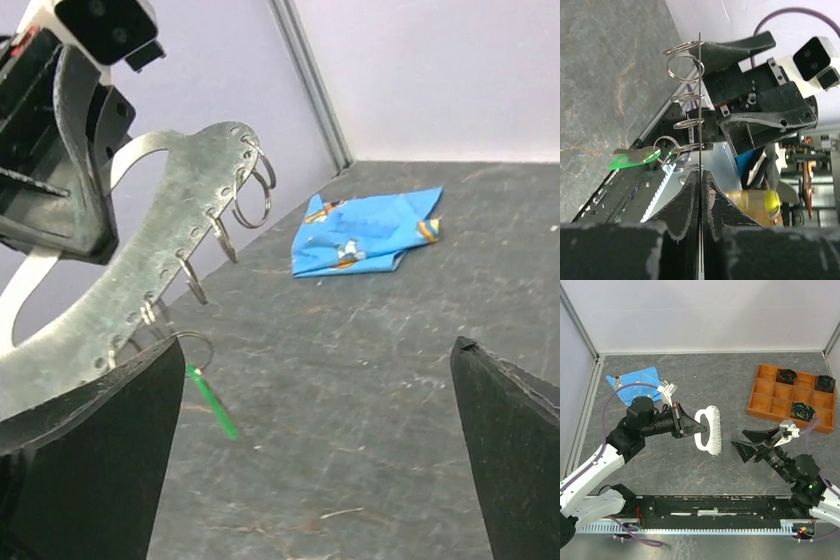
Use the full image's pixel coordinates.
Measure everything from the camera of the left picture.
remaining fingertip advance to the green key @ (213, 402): 17 cm
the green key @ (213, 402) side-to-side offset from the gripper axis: 11 cm left
